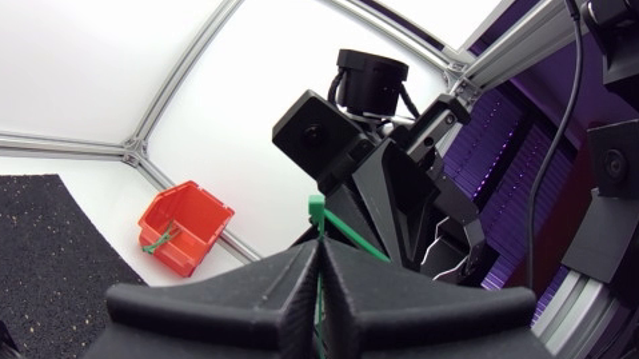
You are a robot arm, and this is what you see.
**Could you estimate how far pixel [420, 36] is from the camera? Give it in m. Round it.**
Depth: 0.75 metres.

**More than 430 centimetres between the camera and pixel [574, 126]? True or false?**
false

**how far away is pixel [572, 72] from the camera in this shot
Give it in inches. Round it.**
Pixel [572, 72] sits about 63 inches away.

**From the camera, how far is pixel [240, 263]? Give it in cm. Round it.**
I'd estimate 79 centimetres.

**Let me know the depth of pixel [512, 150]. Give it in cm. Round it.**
Its depth is about 233 centimetres.

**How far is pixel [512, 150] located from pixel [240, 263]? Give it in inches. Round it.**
That's roughly 100 inches.

